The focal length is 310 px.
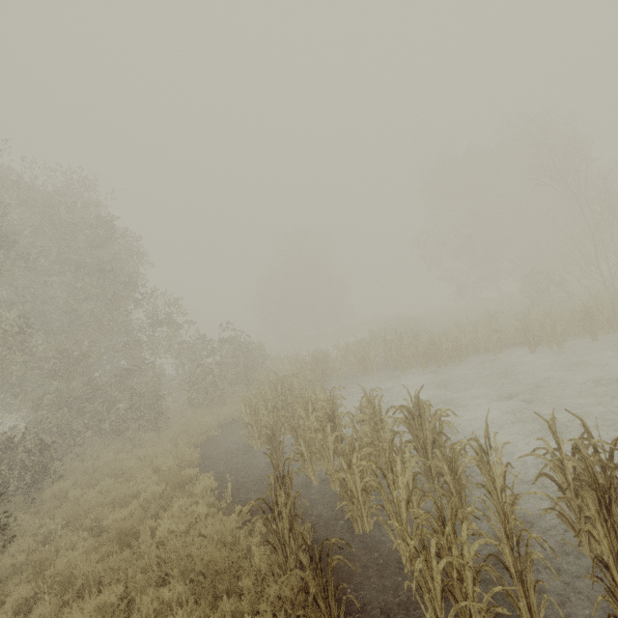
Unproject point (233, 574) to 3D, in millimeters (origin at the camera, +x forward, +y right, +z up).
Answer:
(4645, -1139, -3984)

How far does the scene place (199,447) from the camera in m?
11.3

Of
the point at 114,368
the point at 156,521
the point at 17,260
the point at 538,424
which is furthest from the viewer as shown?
the point at 114,368

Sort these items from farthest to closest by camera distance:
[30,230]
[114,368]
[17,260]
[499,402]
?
1. [114,368]
2. [30,230]
3. [17,260]
4. [499,402]

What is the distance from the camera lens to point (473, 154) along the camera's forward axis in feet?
109

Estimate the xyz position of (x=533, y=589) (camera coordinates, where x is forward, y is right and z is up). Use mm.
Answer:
(3199, 2324, -2904)

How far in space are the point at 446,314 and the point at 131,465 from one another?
3251 cm

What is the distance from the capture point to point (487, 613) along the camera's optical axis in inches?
127

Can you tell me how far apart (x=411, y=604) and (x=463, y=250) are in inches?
1314

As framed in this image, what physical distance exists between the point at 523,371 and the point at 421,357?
432 centimetres

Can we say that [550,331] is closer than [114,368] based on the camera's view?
Yes

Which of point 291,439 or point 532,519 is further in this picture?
point 291,439

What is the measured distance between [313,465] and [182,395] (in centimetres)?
1982

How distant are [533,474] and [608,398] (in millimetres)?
4319

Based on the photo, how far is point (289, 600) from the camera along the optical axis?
4.03 metres

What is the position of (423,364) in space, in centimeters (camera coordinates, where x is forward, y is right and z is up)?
(1512, 560, -272)

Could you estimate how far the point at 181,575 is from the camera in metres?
5.22

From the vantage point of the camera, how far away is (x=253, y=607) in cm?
426

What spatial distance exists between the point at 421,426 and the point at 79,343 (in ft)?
52.1

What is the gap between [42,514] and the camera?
860cm

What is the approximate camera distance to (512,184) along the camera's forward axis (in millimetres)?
31828

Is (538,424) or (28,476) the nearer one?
(538,424)

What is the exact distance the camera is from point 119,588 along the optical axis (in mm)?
4680
